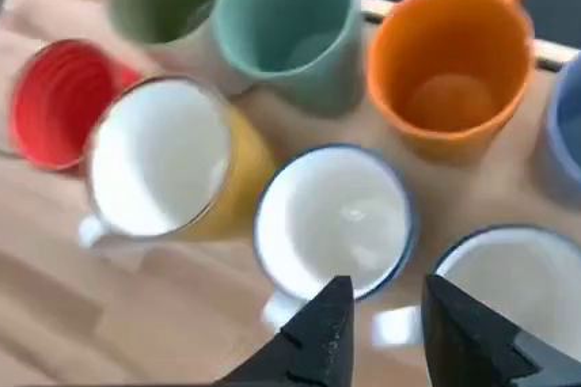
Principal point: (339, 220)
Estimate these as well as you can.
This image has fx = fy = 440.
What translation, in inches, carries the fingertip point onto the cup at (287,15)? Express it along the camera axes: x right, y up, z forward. (-2.1, 6.3, 7.7)
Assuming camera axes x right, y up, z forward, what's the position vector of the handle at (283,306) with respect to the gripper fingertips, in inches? (-1.8, -1.1, 5.0)
